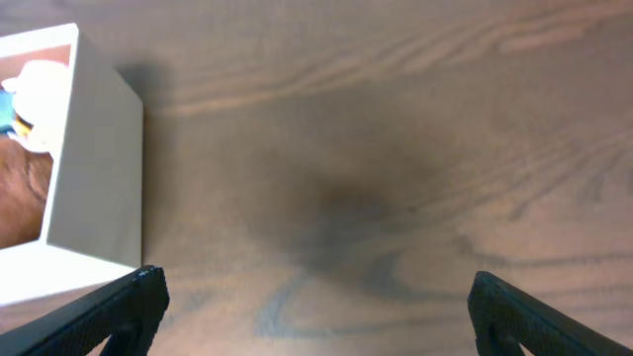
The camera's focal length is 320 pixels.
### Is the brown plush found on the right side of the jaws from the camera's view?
no

